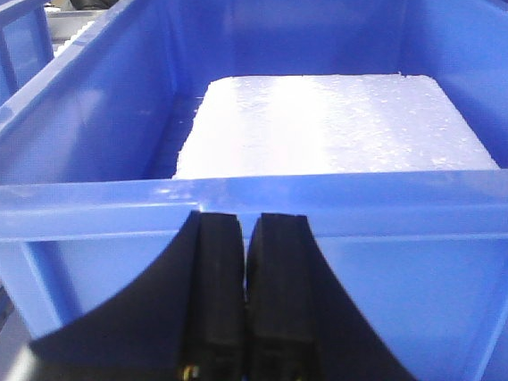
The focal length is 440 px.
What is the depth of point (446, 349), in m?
0.214
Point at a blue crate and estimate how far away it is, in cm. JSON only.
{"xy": [228, 194], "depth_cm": 15.4}
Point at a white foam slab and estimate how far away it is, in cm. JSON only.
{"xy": [334, 123], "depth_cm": 38.9}
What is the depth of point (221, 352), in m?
0.072
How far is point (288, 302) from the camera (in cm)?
8.0
